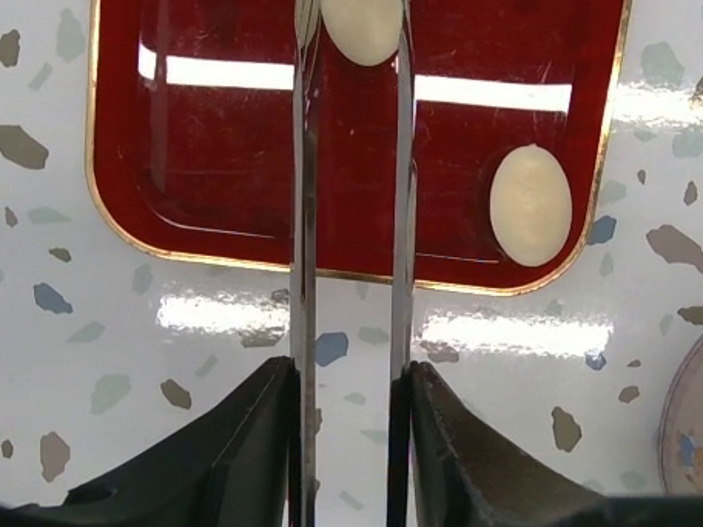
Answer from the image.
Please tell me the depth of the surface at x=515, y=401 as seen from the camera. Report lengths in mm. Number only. 229
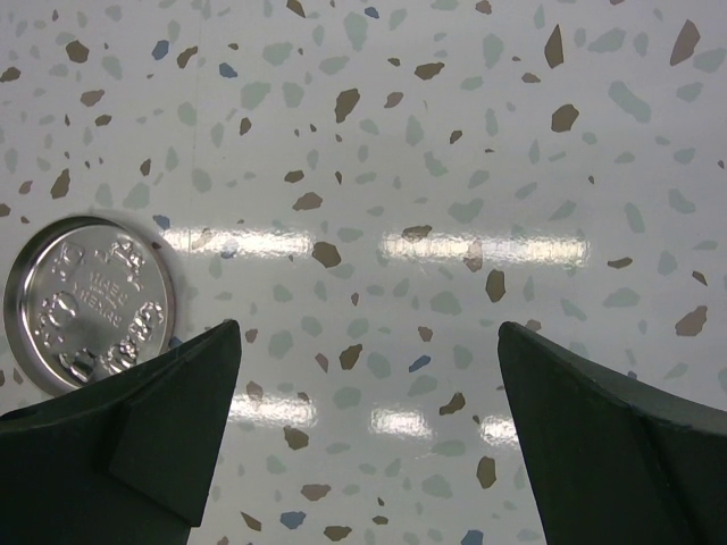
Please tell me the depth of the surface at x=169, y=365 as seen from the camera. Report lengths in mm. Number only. 103
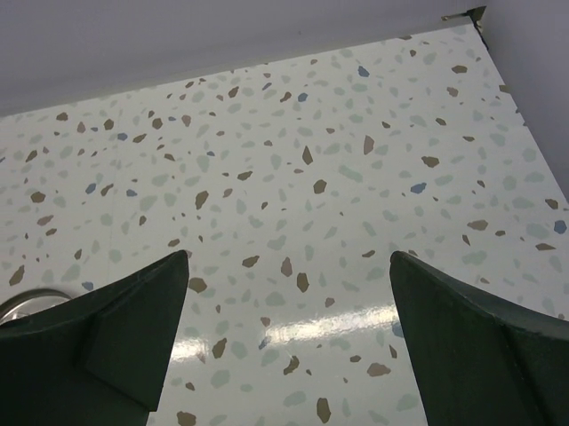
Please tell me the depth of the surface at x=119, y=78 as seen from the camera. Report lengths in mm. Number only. 507
